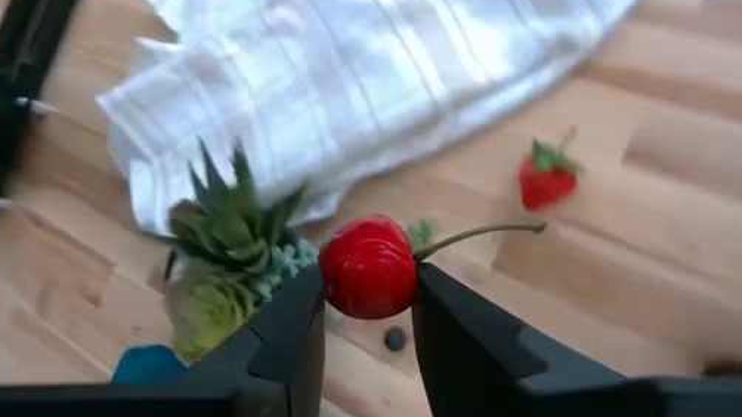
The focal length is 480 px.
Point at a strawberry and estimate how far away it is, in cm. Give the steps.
Location: (544, 179)
Endpoints: (518, 173), (580, 166)
Span in pixels = √((580 − 518)² + (173 − 166)²) = 62 px
True span ≈ 3.6 cm
Distance = focal length × true span / span in pixels = 480 × 3.6 / 62 = 27.9 cm
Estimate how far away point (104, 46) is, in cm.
46.7
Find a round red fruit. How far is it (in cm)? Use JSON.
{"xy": [365, 269], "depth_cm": 9.8}
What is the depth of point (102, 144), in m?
0.450
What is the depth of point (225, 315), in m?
0.290
